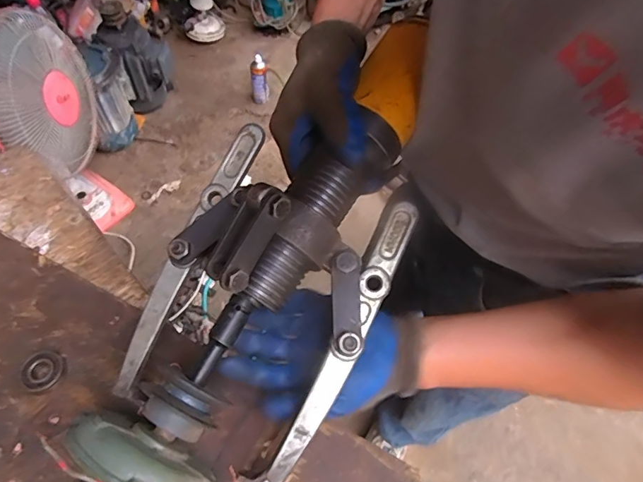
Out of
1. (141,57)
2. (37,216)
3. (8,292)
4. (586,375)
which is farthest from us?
(141,57)

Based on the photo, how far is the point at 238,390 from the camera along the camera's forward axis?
414mm

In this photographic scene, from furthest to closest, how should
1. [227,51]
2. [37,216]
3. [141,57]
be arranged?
[227,51], [141,57], [37,216]

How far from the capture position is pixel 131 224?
1.46 metres

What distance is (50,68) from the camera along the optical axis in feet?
3.70

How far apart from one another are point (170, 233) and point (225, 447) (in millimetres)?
1137

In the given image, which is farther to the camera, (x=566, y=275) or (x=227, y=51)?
(x=227, y=51)

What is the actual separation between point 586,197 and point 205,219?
26.5 cm

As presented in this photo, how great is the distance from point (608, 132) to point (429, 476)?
1156 mm

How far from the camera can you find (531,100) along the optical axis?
10.16 inches

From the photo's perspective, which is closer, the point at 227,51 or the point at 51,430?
the point at 51,430

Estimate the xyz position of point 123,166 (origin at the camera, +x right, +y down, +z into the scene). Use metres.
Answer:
(-0.713, -0.264, 1.611)

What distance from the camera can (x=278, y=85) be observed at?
72.61 inches

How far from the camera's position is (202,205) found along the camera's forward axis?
0.38 m

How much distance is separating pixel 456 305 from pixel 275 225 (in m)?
0.29

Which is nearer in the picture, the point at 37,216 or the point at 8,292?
the point at 8,292

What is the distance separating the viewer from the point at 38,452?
376 mm

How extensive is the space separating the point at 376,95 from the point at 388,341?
0.660 ft

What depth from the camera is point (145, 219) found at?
1.48 meters

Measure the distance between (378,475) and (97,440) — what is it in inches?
9.07

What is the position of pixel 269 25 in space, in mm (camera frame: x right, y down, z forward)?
(-230, -918, 2008)

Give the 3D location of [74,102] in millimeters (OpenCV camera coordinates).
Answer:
(-663, -367, 1204)

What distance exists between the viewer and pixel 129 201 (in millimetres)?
1496
